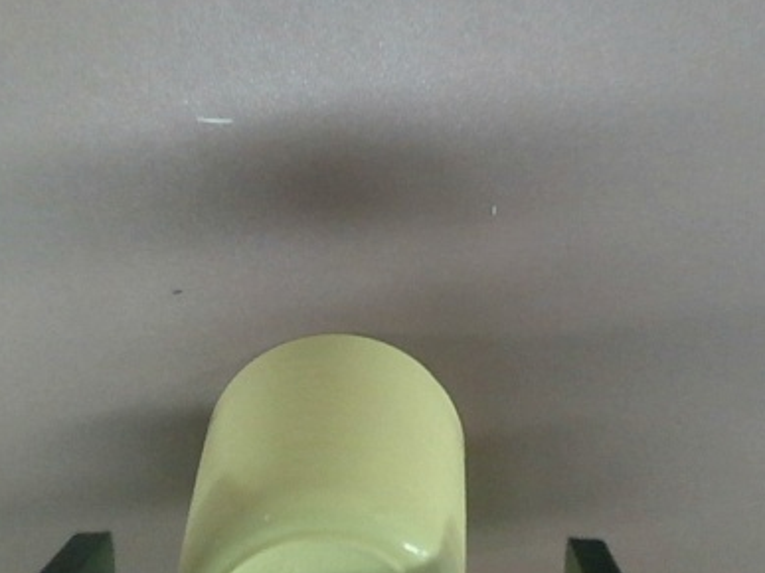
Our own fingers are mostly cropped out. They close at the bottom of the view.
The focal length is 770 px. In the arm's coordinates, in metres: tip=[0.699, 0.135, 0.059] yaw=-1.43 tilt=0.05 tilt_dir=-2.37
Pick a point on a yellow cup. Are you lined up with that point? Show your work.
Yellow cup: at (335, 532)
Spot straight below the gripper: (348, 556)
Gap right in the image ≈ -0.001 m
Gap up in the image ≈ 0.017 m
Image right, in the arm's axes = (cos(yaw), sin(yaw)) = (cos(-1.43), sin(-1.43)) = (0.140, -0.990)
Image up, in the arm's axes = (-sin(yaw), cos(yaw)) = (0.990, 0.140)
Move = gap right · image right + gap up · image up = -0.001 · (0.140, -0.990) + 0.017 · (0.990, 0.140) = (0.017, 0.003) m
Target = tip + move = (0.699, 0.135) + (0.017, 0.003) = (0.716, 0.138) m
Length of the move = √(0.017² + 0.003²) = 0.017 m
Lined up (within 0.02 m)? 0.017 < 0.02, so yes
